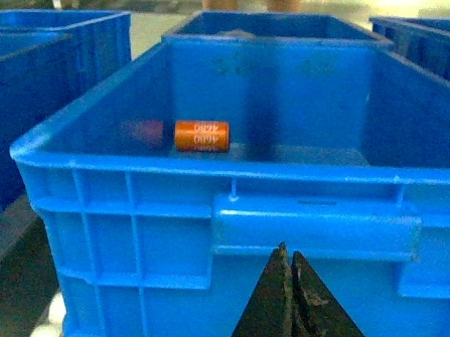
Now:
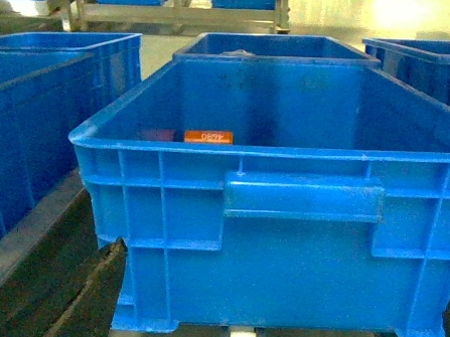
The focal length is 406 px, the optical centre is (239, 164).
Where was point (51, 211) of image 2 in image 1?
[19, 220]
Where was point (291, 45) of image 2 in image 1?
[294, 24]
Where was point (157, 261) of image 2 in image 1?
[131, 300]
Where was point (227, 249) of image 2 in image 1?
[218, 287]
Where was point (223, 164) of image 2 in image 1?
[212, 186]
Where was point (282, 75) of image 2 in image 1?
[284, 59]
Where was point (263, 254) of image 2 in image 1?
hidden
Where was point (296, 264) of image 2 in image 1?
hidden
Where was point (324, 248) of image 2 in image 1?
[340, 286]
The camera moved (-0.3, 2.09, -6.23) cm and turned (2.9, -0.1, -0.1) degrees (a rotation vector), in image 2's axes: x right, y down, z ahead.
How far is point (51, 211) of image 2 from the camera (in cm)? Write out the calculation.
Same point in image 1: (19, 220)
Lens distortion: small
Corrected for the turn = (19, 220) rotated by (-2.9, 0.1, 0.1) degrees = (18, 241)
Shift in x = 18 - 51 = -33 px
Pixels from centre = 18 - 239 = -221 px
Depth = (focal length × move right - pixels from centre × move ahead) / shift = (406 × (-0.3) - (-221) × (-6.23)) / (-33) = (-121.8 - 1376.83) / (-33) = -1498.63 / (-33) = 45.4 cm
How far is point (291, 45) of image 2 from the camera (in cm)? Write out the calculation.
Same point in image 1: (294, 24)
Lens distortion: small
Corrected for the turn = (294, 24) rotated by (-2.9, 0.1, 0.1) degrees = (294, 47)
Shift in x = 294 - 291 = 3 px, too small to triangulate
Depth by eye ≈ 106.4 cm
